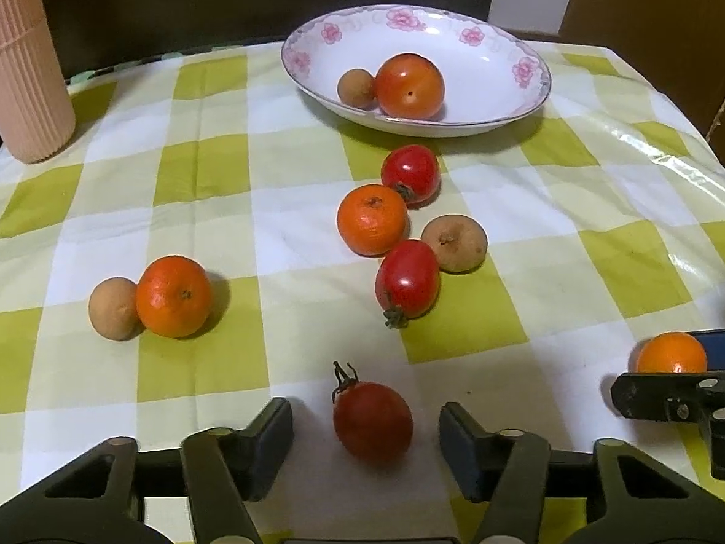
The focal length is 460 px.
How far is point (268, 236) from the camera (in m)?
0.222
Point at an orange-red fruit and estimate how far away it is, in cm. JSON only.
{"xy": [174, 286], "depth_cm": 17.0}
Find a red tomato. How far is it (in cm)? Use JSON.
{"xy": [407, 283], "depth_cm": 18.7}
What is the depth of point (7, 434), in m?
0.149
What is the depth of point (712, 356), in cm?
16.8
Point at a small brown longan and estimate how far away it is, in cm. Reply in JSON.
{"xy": [356, 88], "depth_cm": 25.9}
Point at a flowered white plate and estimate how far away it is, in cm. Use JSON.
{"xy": [495, 77], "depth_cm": 30.9}
